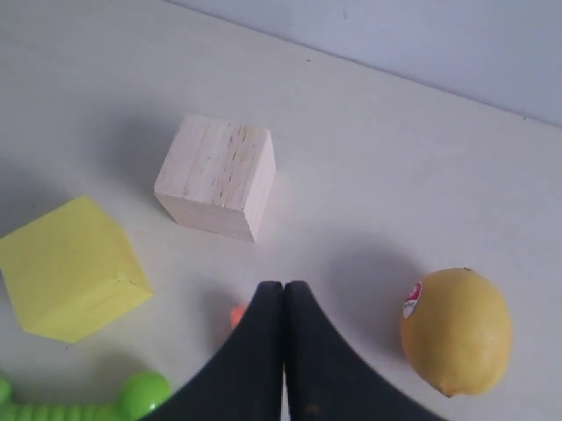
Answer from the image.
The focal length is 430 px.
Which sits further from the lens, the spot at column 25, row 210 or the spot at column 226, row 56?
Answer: The spot at column 226, row 56.
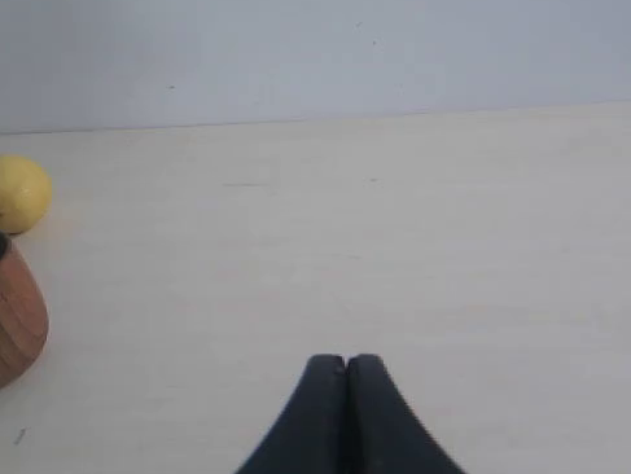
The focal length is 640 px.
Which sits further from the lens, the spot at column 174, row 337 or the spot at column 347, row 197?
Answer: The spot at column 347, row 197.
